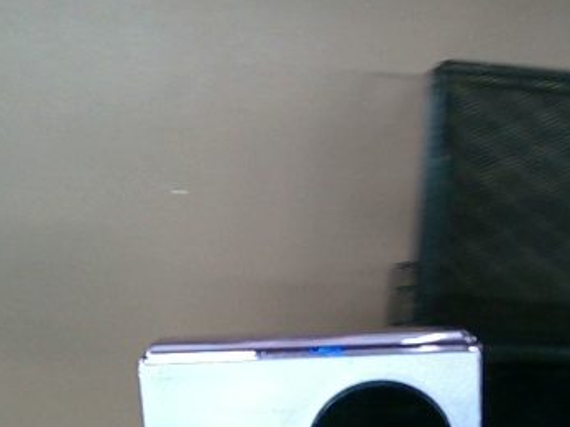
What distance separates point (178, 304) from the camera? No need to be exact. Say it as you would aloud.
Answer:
Eighteen inches.
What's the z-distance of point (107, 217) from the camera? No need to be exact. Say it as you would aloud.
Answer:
Eighteen inches.
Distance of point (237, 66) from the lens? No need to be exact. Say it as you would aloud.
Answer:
Seventeen inches.
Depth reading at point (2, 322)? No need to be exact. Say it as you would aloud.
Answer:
Nineteen inches.
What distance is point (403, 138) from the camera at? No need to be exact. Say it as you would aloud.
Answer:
Seventeen inches.
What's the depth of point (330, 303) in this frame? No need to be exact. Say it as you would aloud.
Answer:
Eighteen inches.
